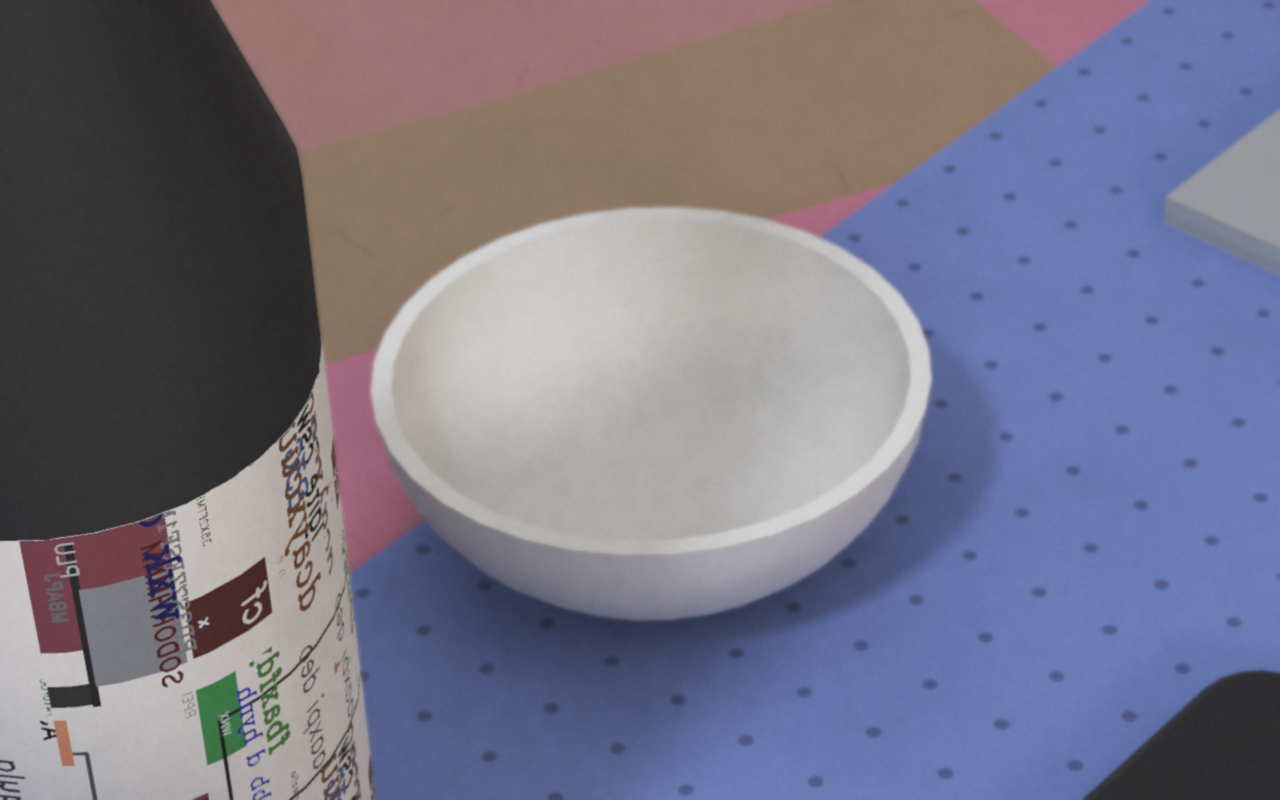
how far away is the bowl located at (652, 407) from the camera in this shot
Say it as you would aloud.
Fifty-seven centimetres.
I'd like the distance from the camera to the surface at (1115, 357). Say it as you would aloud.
Fifty-eight centimetres.
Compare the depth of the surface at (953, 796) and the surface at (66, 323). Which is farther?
The surface at (953, 796).
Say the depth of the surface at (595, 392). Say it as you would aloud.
Fifty-seven centimetres.
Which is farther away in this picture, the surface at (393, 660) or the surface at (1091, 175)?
The surface at (1091, 175).
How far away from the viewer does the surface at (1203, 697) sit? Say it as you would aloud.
Fifty-one centimetres.
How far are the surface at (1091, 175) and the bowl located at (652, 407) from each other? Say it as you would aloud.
Ten centimetres.
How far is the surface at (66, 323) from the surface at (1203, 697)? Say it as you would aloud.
Twenty-one centimetres.
